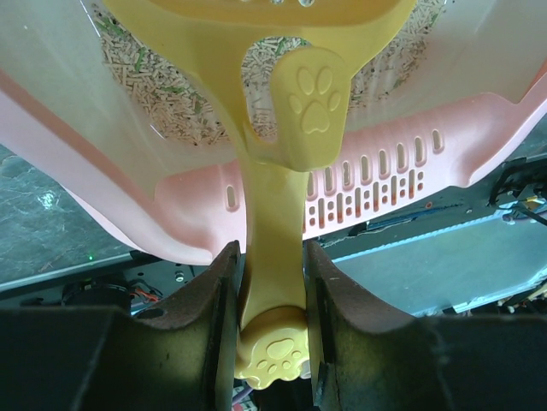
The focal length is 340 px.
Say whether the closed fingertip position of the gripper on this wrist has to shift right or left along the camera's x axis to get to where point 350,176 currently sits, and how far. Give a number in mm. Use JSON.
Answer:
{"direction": "right", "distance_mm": 47}

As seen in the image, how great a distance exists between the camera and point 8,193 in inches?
9.78

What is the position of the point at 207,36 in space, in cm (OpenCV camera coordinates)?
(-1.8, -4.2, 8.2)

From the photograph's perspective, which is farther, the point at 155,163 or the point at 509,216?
the point at 509,216

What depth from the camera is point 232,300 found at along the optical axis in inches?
3.34

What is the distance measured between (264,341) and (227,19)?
0.103 meters

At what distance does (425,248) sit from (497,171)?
6.28 inches

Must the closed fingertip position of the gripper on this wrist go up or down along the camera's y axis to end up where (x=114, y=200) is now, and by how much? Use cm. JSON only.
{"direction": "up", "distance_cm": 2.2}

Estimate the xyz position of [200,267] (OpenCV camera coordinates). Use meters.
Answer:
(-0.088, 0.069, 0.378)

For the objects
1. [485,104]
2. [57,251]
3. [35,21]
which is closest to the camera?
[35,21]

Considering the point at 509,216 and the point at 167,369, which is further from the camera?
the point at 509,216

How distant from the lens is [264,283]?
0.392 feet

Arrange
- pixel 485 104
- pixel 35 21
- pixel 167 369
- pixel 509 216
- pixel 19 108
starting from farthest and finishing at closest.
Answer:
1. pixel 509 216
2. pixel 485 104
3. pixel 35 21
4. pixel 19 108
5. pixel 167 369

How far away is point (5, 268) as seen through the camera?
30.4cm

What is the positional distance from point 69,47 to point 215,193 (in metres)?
0.113

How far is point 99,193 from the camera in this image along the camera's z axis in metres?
0.130

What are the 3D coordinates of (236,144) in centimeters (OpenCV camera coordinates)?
(-1.3, -1.8, 9.9)

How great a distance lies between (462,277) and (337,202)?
0.598 m

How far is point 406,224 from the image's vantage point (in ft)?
1.482

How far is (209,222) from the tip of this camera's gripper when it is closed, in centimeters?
5.6

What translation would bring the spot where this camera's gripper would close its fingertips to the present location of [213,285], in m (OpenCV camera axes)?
(-0.016, 0.003, -0.054)

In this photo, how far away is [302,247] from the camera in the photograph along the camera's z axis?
0.119 m

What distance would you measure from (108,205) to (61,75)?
0.102 meters

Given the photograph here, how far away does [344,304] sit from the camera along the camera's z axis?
8.3cm

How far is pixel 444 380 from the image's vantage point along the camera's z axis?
31mm

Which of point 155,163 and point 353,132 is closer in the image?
point 353,132
